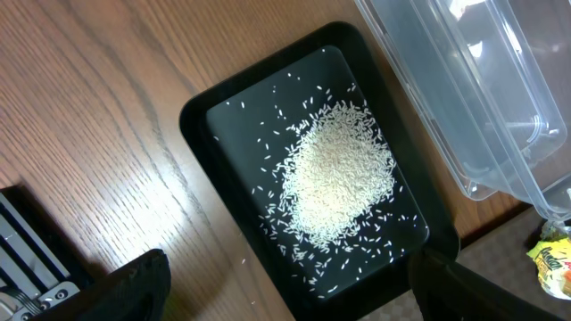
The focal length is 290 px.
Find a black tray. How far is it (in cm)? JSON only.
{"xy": [327, 59], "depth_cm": 30.0}
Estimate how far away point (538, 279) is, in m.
0.354
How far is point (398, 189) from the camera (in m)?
0.323
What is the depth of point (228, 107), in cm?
29.6
